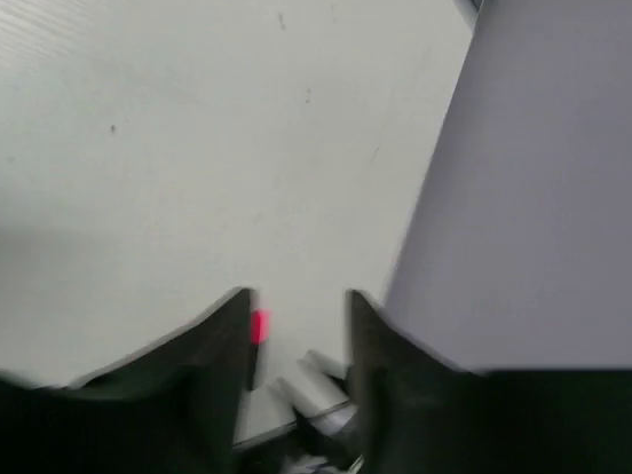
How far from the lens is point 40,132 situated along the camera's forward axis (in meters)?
0.295

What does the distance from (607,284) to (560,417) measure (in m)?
0.710

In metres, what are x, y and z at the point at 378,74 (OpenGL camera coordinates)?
(0.076, 0.196, -0.548)

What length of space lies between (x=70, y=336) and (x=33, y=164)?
13.7 centimetres

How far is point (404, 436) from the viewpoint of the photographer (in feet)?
0.174

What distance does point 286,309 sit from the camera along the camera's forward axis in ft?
1.796

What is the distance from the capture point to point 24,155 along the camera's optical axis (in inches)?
11.49

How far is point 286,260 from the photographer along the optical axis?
0.520 metres

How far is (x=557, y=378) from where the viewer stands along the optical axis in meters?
0.033

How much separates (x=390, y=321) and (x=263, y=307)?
1.219 feet

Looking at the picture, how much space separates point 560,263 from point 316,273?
37.1 cm

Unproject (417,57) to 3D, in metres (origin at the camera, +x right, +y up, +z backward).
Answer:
(0.135, 0.238, -0.600)

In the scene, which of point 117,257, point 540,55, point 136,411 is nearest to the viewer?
point 136,411

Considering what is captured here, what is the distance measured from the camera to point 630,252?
1.993ft

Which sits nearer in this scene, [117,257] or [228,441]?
[228,441]

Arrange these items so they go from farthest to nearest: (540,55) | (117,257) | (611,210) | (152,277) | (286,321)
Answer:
(540,55), (611,210), (286,321), (152,277), (117,257)

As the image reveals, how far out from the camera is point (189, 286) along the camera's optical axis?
425 millimetres

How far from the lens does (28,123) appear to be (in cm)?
28.9

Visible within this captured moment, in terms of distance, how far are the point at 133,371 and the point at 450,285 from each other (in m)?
0.732

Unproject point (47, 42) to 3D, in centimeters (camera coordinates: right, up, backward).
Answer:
(-17.0, 12.3, -28.4)

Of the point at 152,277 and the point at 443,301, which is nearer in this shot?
the point at 152,277

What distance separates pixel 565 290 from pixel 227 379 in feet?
2.214

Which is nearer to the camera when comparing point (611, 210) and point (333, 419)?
point (333, 419)
